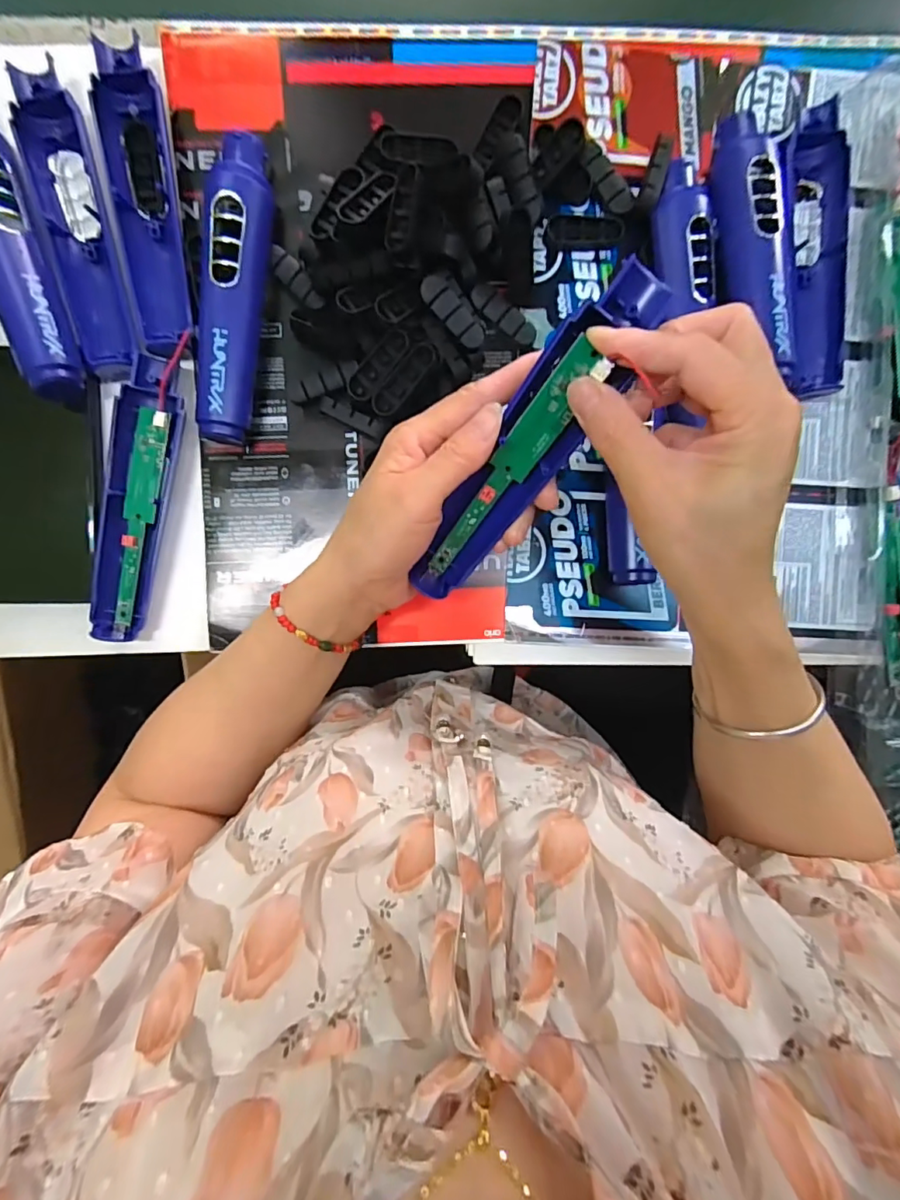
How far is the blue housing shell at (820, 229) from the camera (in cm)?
32.7
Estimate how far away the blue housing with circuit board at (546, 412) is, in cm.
24.7
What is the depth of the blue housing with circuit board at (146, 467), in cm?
32.1
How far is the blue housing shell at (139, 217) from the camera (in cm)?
30.4
